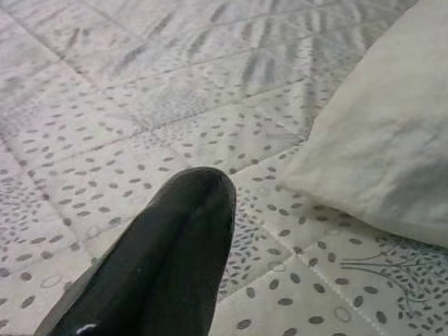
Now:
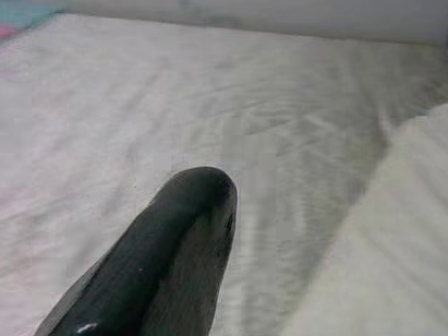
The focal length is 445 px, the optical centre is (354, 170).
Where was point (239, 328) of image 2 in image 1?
[302, 115]
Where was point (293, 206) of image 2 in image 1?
[352, 37]
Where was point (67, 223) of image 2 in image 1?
[114, 36]
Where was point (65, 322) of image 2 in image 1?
on the gripper
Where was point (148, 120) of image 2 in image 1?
out of view
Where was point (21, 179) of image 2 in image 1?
[66, 7]
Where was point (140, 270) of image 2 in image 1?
on the gripper
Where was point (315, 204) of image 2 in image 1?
[376, 37]
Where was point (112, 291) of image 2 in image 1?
on the gripper
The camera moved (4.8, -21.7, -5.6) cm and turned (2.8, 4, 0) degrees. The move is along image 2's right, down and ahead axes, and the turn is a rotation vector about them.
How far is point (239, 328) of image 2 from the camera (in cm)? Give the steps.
Match in image 1: (302, 115)
Lens distortion: small
With the camera's turn undone = (302, 115) rotated by (-2.8, -4, 0) degrees = (271, 137)
Disparity in y = 137 − 328 = -191 px
Pixels from centre = 137 − 170 = -33 px
Depth = (focal length × move down − pixels from centre × move ahead) / disparity = (445 × (-21.7) − (-33) × (-5.6)) / (-191) = (-9656.5 − 184.8) / (-191) = -9841.3 / (-191) = 51.5 cm
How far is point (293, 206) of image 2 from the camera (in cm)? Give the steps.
Match in image 1: (352, 37)
Lens distortion: small
With the camera's turn undone = (352, 37) rotated by (-2.8, -4, 0) degrees = (321, 60)
Disparity in y = 60 − 206 = -146 px
Pixels from centre = 60 − 170 = -110 px
Depth = (focal length × move down − pixels from centre × move ahead) / disparity = (445 × (-21.7) − (-110) × (-5.6)) / (-146) = (-9656.5 − 616) / (-146) = -10272.5 / (-146) = 70.4 cm
